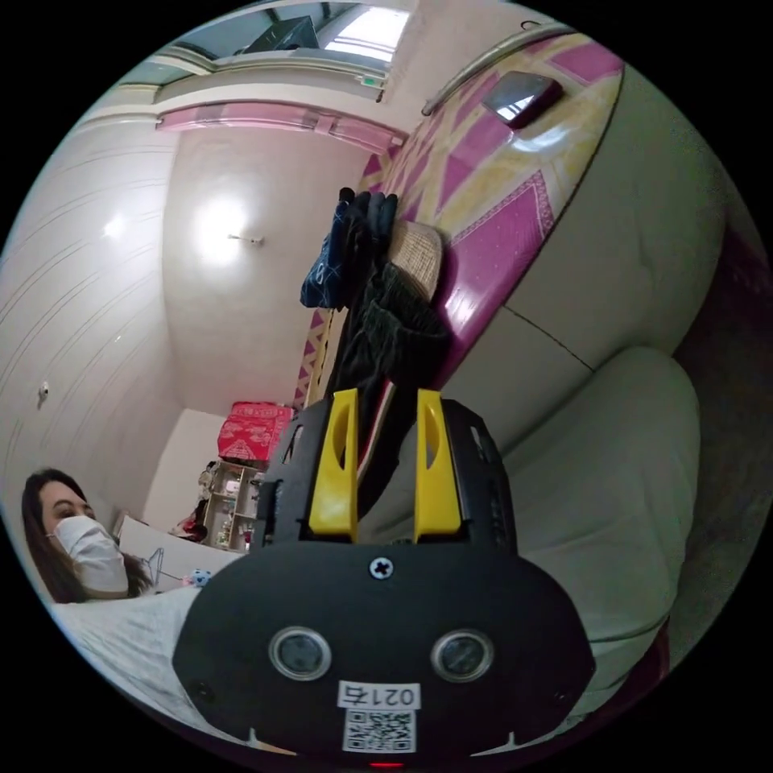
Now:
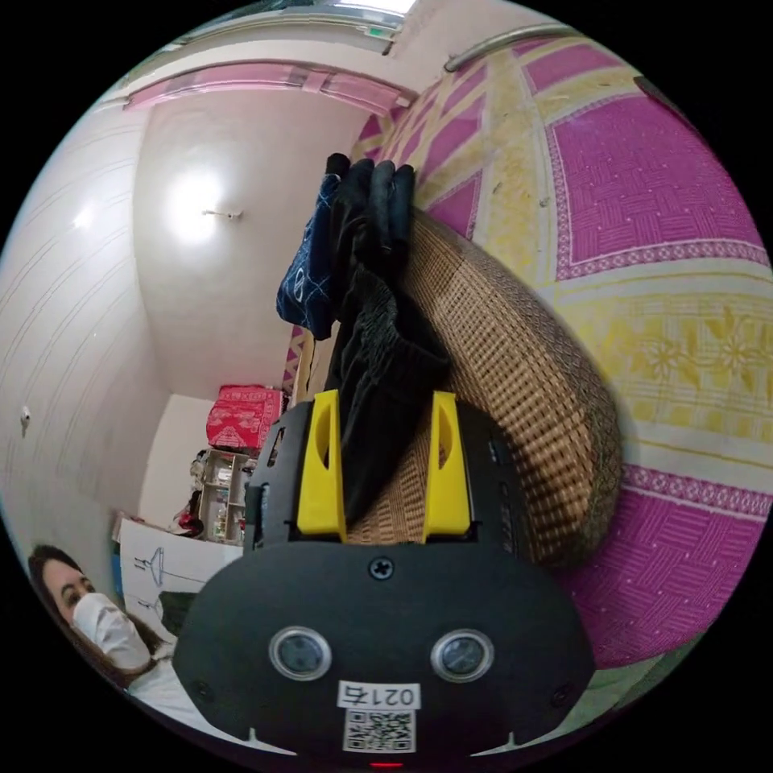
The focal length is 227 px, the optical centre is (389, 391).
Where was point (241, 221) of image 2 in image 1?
[263, 247]
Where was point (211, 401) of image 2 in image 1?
[223, 416]
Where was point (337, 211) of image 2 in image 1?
[346, 223]
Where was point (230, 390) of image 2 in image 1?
[243, 406]
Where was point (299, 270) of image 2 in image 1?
[320, 264]
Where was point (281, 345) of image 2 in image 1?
[294, 362]
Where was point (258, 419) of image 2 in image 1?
[269, 434]
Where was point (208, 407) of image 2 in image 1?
[221, 421]
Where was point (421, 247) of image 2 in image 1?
[395, 237]
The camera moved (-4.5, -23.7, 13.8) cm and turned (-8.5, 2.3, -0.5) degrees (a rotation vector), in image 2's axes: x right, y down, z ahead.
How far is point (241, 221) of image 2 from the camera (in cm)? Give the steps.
In image 1: (263, 247)
Lens distortion: too large to triangulate
Estimated depth ≈ 139.2 cm
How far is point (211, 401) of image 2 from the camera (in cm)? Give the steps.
In image 1: (223, 416)
Lens distortion: too large to triangulate
Estimated depth ≈ 321.5 cm
